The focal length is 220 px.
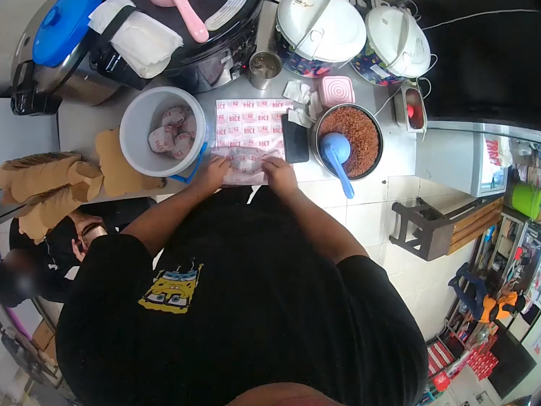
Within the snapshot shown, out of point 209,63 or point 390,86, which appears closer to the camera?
point 209,63

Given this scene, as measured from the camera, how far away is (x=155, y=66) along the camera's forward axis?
0.868 ft

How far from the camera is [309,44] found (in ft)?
1.426

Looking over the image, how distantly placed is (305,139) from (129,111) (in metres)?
0.540

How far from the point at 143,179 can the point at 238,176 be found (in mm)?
329

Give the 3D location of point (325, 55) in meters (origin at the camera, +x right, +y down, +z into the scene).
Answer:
(0.144, -0.370, 0.461)

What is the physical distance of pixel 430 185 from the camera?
159.6 centimetres

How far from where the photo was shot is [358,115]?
23.90 inches

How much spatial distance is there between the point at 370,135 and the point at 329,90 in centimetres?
19.1

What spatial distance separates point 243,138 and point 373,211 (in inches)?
56.76

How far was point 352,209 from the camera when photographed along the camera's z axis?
171.5 centimetres

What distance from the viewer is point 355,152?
0.642 meters

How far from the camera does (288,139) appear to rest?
0.713 m

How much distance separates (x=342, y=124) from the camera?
0.615m

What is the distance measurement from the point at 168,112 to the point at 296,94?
40.1 cm

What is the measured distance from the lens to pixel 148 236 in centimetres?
42.1

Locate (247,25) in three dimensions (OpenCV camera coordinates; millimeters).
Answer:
(-39, -350, 335)

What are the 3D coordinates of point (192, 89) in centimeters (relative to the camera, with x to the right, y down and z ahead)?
(-23.3, -35.0, 58.8)

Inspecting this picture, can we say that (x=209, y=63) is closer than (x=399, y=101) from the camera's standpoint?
Yes

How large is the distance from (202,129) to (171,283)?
1.141ft
